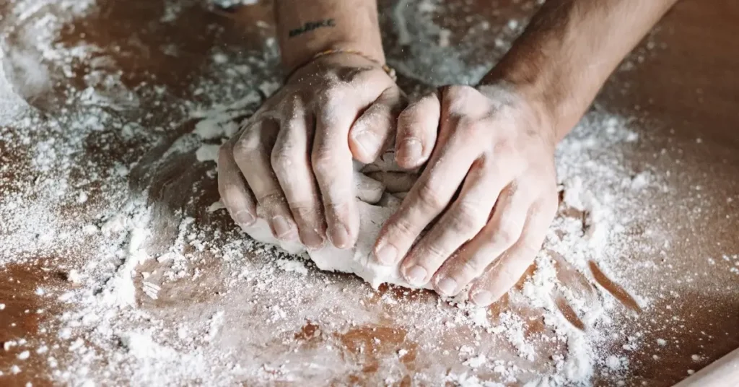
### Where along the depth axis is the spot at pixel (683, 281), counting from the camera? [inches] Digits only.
23.8

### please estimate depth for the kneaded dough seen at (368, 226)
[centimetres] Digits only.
57.1

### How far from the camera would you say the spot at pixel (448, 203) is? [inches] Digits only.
21.8

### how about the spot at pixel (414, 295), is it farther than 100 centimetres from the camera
No

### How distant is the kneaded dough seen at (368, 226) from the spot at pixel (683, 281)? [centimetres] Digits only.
21.8

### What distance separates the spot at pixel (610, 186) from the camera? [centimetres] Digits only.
66.5

